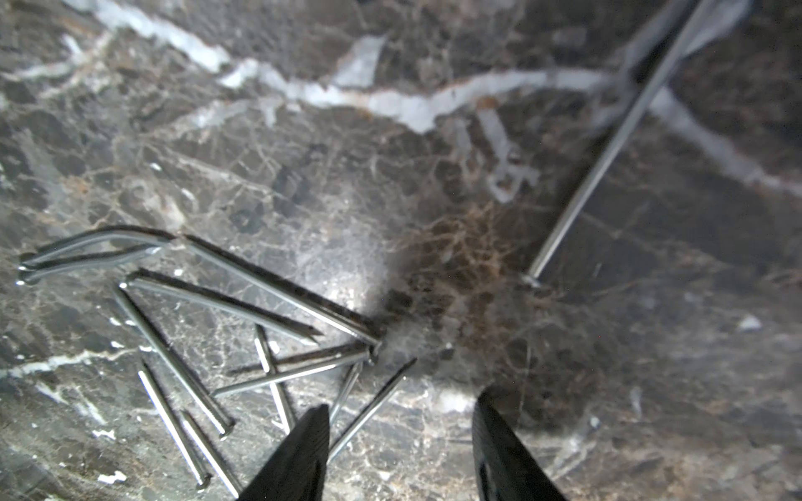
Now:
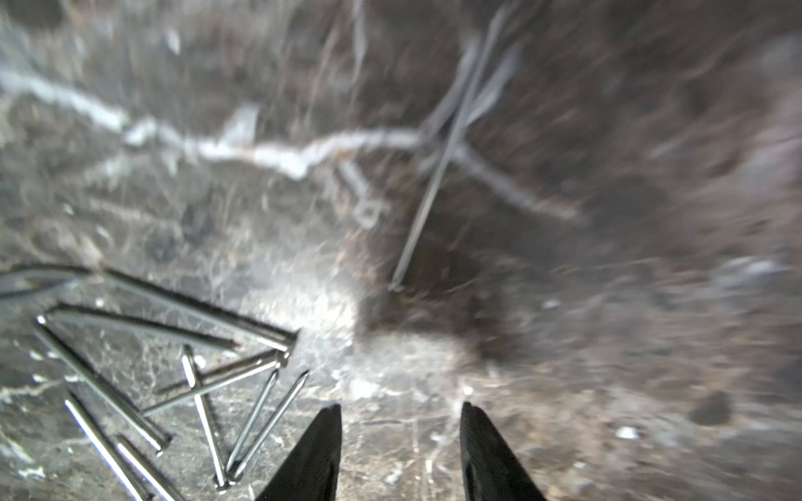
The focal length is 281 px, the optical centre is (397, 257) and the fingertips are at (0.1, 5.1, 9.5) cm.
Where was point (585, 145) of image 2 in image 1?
out of view
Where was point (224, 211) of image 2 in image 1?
[323, 172]
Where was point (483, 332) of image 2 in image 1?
[635, 352]
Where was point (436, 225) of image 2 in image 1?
[601, 202]
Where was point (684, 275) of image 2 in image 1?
out of view
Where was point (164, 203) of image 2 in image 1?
[256, 161]
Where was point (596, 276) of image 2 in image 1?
out of view
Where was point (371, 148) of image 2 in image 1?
[529, 91]
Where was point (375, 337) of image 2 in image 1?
[485, 342]
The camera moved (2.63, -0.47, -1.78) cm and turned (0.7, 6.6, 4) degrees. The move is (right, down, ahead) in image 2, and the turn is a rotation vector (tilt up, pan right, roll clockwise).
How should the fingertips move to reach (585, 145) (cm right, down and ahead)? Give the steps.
Same point in image 1: out of view, so can't triangulate
Estimated depth ≈ 7.7 cm
Right of the camera ≈ 5.2 cm
Down from the camera ≈ -2.8 cm
From the fingertips = (right, down, depth) - fingertips = (5.2, -2.8, 7.7) - (0.1, 5.1, 9.5) = (5.1, -7.9, -1.8) cm
Between the fingers? no
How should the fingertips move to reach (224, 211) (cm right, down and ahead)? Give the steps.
Same point in image 1: (323, 172)
Lens distortion: small
Without the rotation = (323, 172) rotated by (-0.7, -6.6, -4) degrees = (282, 179)
Disparity in x = 282 - 224 = 58 px
Pixels from centre = 282 - 397 = -115 px
Depth = (focal length × move right - pixels from centre × move ahead) / disparity = (281 × 2.63 - (-115) × (-1.78)) / 58 = (739.03 - 204.7) / 58 = 534.33 / 58 = 9.2 cm
Right of the camera = (x - centre x) × depth / focal length = (224 - 397) × 9.2 / 281 = -5.7 cm
Down from the camera = (y - centre y) × depth / focal length = (211 - 257) × 9.2 / 281 = -1.5 cm
From the fingertips = (right, down, depth) - fingertips = (-5.7, -1.5, 9.2) - (0.1, 5.1, 9.5) = (-5.8, -6.6, -0.3) cm
Between the fingers? no
